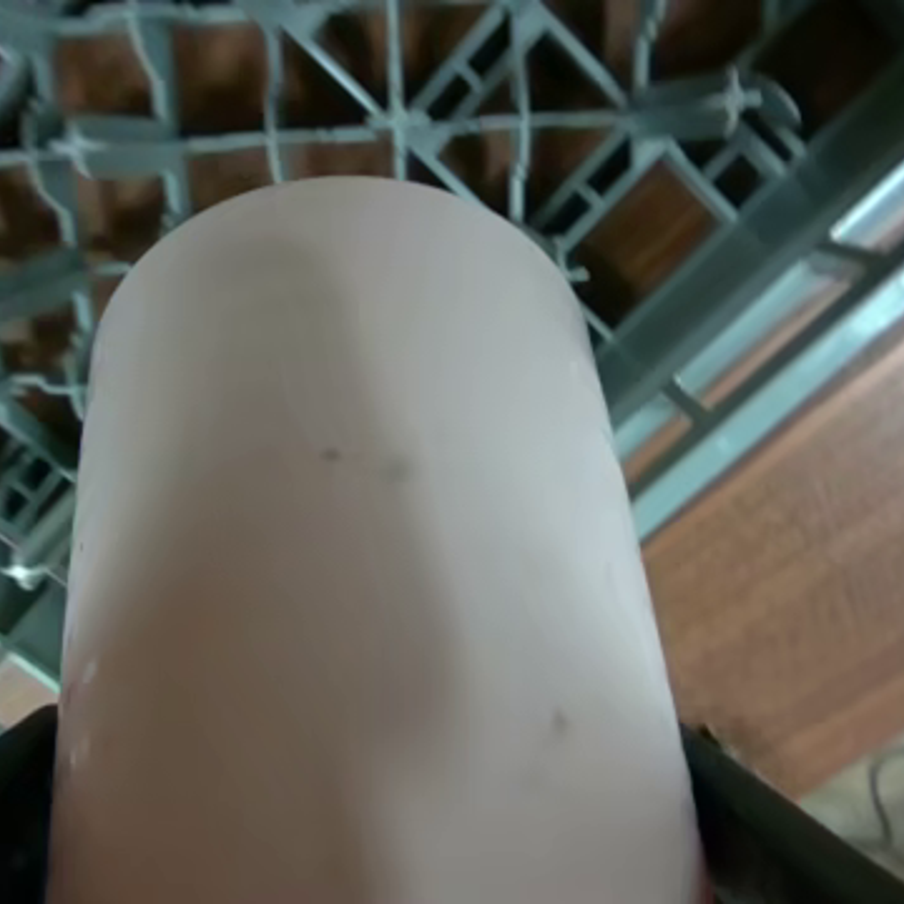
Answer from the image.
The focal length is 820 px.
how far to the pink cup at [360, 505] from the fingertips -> Approx. 1.5 in.
